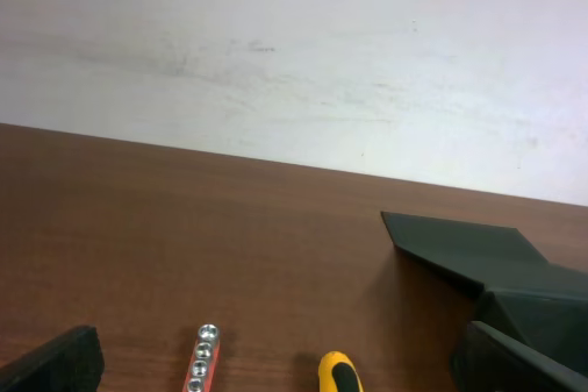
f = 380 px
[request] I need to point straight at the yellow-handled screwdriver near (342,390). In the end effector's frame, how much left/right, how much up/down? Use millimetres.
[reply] Right by 39 mm, down by 139 mm
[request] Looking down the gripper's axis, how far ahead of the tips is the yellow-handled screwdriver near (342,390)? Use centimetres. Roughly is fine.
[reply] 10 cm
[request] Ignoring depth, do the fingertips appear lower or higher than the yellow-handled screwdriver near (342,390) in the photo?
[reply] Higher
